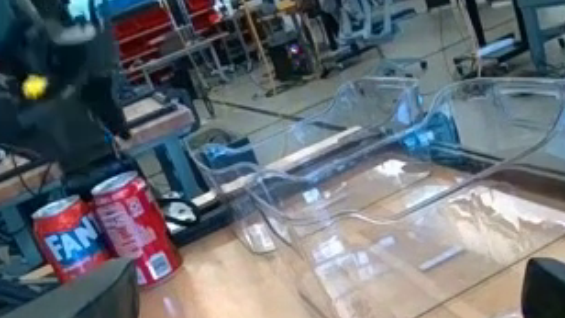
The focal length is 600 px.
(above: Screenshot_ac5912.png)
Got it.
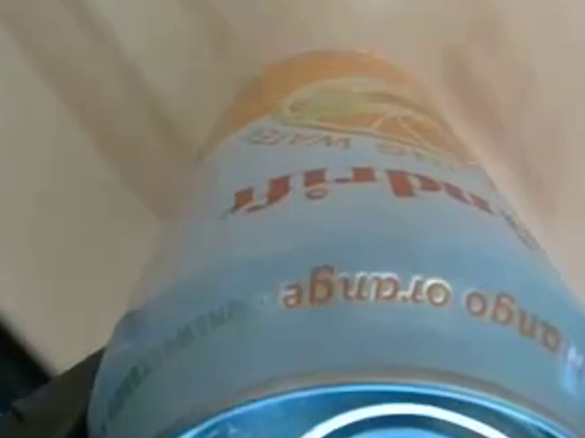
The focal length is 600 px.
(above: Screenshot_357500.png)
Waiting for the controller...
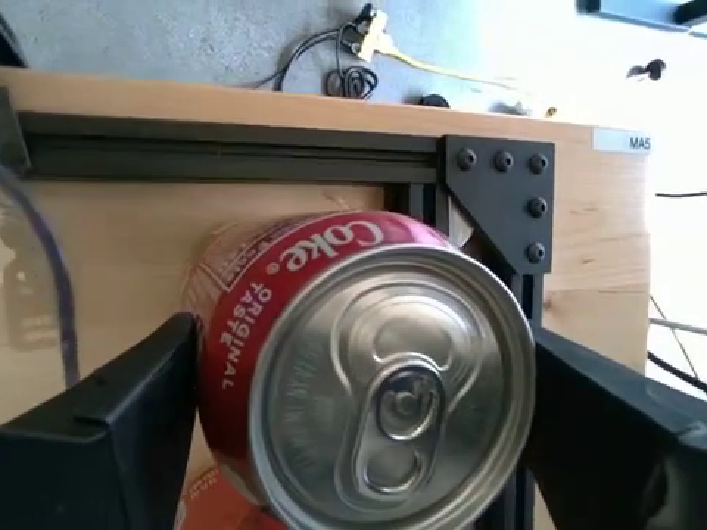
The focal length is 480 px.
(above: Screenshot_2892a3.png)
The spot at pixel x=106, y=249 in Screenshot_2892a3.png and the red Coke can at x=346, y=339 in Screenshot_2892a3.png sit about 0.13 meters from each other.
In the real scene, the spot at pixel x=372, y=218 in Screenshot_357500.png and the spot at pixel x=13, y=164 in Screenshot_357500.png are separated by 0.16 meters, point to point.
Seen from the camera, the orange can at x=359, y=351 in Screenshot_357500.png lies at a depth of 0.05 meters.
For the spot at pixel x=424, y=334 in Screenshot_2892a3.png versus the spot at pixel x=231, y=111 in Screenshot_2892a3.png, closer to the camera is the spot at pixel x=424, y=334 in Screenshot_2892a3.png.
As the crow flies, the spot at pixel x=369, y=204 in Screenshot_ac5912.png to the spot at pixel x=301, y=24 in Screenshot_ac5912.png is 4.64 meters.
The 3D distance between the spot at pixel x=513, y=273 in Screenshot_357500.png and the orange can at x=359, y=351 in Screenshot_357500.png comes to 0.02 meters.
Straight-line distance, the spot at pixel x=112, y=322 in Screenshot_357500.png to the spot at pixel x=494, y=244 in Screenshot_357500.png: 0.17 meters.
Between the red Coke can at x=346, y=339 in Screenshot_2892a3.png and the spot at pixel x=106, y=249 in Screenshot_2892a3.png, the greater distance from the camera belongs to the spot at pixel x=106, y=249 in Screenshot_2892a3.png.
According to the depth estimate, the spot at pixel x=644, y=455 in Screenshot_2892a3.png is 0.07 meters from the camera.
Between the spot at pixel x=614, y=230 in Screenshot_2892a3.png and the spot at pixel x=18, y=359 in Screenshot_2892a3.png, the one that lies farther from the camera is the spot at pixel x=614, y=230 in Screenshot_2892a3.png.
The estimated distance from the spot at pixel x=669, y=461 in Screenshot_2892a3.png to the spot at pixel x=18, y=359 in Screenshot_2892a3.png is 0.19 meters.
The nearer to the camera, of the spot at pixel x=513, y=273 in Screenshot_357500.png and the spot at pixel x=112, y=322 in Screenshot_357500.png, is the spot at pixel x=513, y=273 in Screenshot_357500.png.
